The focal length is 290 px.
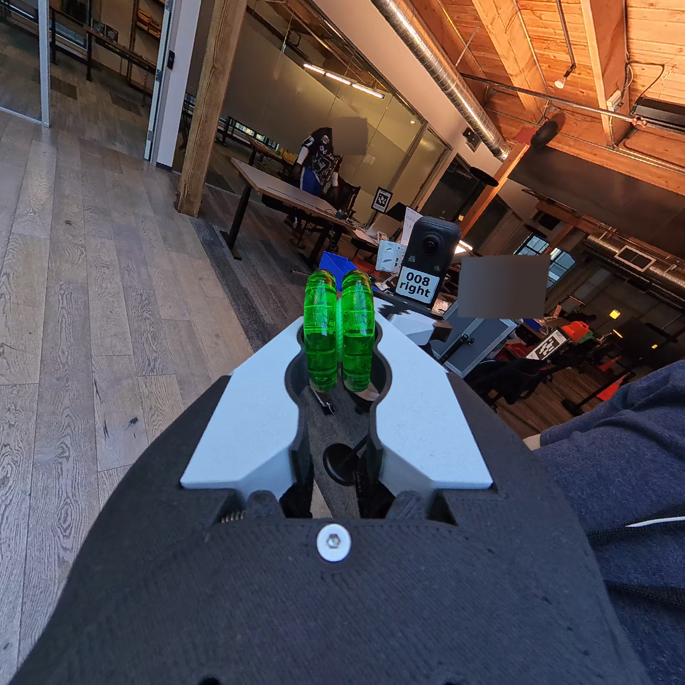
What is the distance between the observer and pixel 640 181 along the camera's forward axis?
3958 millimetres

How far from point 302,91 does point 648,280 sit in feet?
20.691

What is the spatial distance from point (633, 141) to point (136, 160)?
6.631 meters

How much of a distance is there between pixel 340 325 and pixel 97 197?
3375 millimetres

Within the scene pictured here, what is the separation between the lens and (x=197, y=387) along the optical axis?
1.524 meters

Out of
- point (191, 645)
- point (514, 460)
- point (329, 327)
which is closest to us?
point (191, 645)

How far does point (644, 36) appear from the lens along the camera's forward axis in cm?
271.9

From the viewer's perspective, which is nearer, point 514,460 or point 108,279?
point 514,460

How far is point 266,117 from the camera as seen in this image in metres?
3.975

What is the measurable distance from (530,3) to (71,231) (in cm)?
506.1

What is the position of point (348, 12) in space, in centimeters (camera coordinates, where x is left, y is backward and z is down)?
(-6.9, -359.7, -412.9)

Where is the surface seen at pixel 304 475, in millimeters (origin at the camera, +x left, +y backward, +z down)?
(10, -79, 36)

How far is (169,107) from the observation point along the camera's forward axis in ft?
11.048

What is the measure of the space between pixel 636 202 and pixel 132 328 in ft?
19.823

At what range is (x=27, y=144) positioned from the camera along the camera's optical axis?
8.356 feet

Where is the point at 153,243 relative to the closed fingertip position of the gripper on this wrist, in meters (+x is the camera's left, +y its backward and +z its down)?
(1.536, -2.181, -0.790)

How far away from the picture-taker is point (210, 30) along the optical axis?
228.9cm

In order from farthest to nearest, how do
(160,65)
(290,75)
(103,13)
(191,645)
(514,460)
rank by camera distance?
(103,13), (290,75), (160,65), (514,460), (191,645)

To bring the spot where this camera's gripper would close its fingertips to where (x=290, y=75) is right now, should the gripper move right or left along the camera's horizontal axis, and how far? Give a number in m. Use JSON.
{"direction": "left", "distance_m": 0.676}

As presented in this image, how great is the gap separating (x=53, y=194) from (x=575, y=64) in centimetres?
569.1

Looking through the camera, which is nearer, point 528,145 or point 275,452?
point 275,452

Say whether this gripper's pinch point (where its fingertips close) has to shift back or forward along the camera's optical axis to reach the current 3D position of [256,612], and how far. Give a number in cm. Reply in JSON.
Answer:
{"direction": "back", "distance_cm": 11.0}

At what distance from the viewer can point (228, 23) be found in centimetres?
225.2

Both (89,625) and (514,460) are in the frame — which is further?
(514,460)

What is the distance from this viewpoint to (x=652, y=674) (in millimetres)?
130

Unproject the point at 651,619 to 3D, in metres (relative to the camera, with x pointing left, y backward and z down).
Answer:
(-0.155, -0.144, 0.139)

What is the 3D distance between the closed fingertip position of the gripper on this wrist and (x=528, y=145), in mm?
6586
